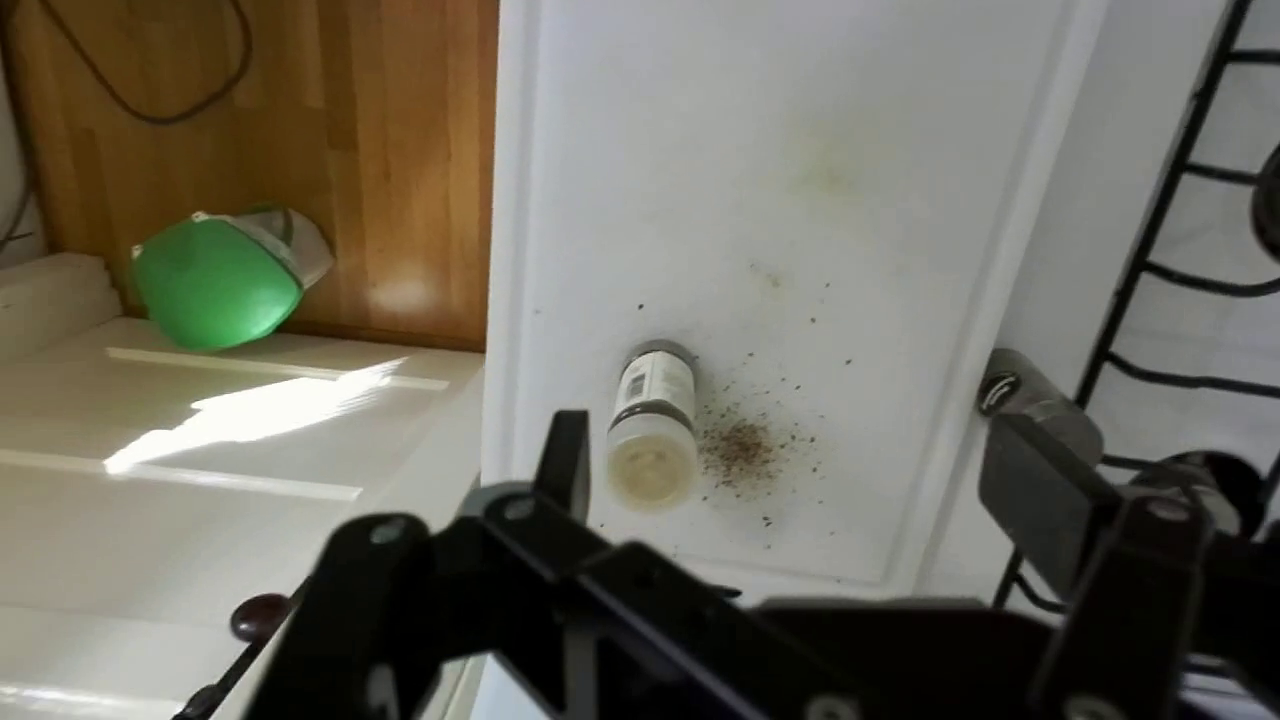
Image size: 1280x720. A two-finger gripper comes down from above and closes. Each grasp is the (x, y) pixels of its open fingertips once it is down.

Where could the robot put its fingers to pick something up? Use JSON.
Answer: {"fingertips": [[587, 430], [720, 448]]}

